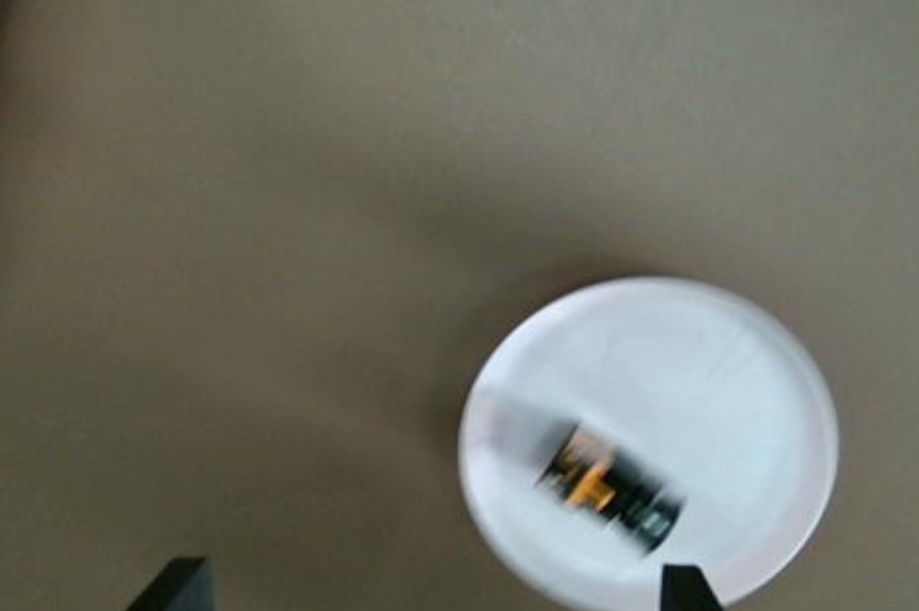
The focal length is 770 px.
[request] Suppose a fan blew on the plate at column 726, row 361 from the side that faces the centre of the picture. Which way would it get pushed, right or left?
[reply] Right.
[request] If the plate at column 726, row 361 were pushed a little toward the right edge of the frame, would it get farther from the centre?
[reply] Yes.
